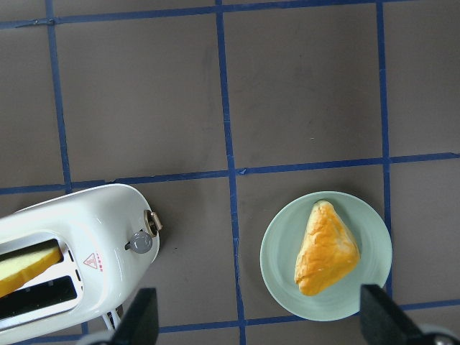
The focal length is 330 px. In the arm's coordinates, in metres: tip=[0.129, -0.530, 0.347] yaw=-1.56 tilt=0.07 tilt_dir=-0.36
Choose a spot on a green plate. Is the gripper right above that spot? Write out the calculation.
Green plate: pixel (281, 267)
Spot straight below the gripper: (234, 203)
Offset right in the picture: about 0.071 m
Offset up in the picture: about -0.101 m
Picture right, in the arm's axes = (cos(yaw), sin(yaw)) = (cos(-1.56), sin(-1.56)) = (0.011, -1.000)
Picture up, in the arm's axes = (-sin(yaw), cos(yaw)) = (1.000, 0.011)
Move = offset right * picture right + offset up * picture up = 0.071 * (0.011, -1.000) + (-0.101) * (1.000, 0.011) = (-0.100, -0.072) m
Target = tip + move = (0.129, -0.530) + (-0.100, -0.072) = (0.029, -0.602) m
Distance to move = sqrt((-0.100)^2 + (-0.072)^2) = 0.123 m
Lined up (within 0.02 m)? 0.123 >= 0.02, so no
